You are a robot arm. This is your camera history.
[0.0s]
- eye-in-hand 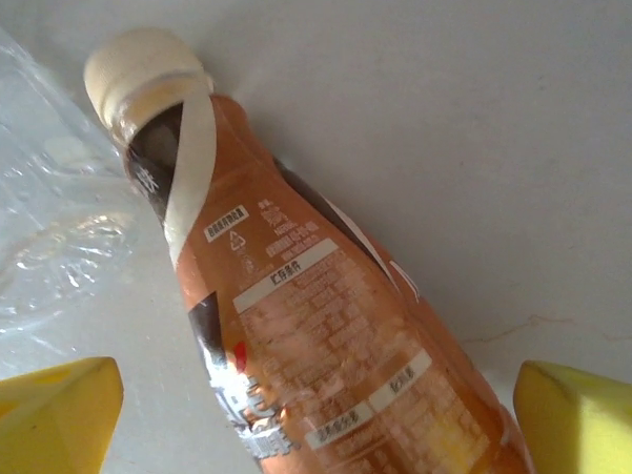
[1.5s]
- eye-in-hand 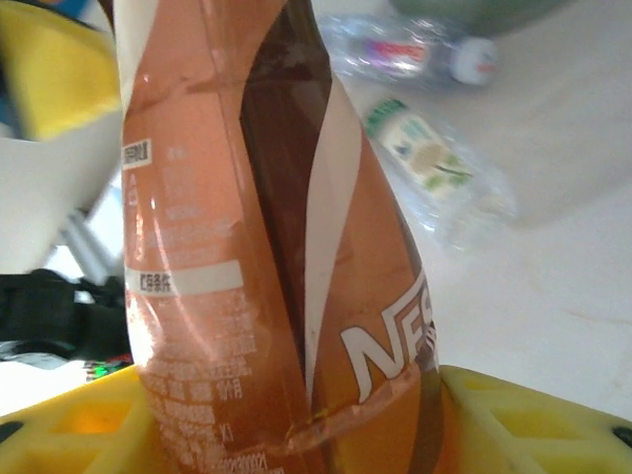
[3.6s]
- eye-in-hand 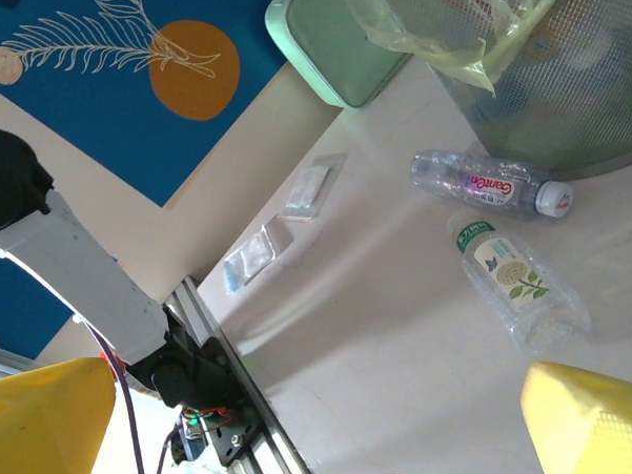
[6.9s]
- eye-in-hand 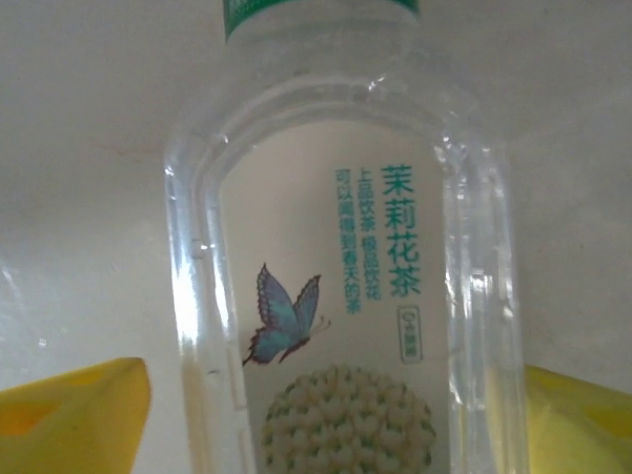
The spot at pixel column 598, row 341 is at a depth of 10.9 centimetres.
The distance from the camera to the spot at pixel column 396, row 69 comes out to 10.4 centimetres.
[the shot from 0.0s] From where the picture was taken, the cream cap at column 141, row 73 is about 10.7 centimetres away.
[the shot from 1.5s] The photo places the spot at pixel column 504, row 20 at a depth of 32.9 centimetres.
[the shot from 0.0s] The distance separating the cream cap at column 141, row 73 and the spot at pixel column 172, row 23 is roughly 3.6 centimetres.
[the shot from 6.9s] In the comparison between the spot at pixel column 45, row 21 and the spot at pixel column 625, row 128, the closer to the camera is the spot at pixel column 625, row 128.
